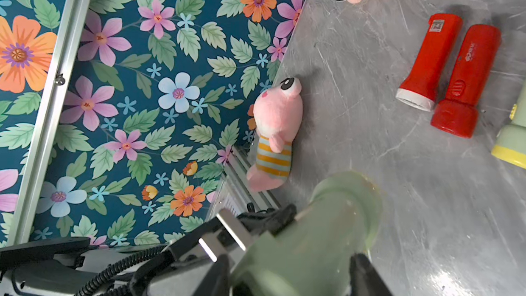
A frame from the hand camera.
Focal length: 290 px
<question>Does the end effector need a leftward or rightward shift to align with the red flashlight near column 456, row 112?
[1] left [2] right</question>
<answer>2</answer>
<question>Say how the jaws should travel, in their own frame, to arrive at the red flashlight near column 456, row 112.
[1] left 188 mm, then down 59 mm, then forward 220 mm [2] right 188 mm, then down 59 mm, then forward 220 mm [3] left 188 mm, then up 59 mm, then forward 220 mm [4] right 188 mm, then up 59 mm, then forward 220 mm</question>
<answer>2</answer>
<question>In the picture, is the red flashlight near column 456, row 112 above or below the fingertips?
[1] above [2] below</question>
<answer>1</answer>
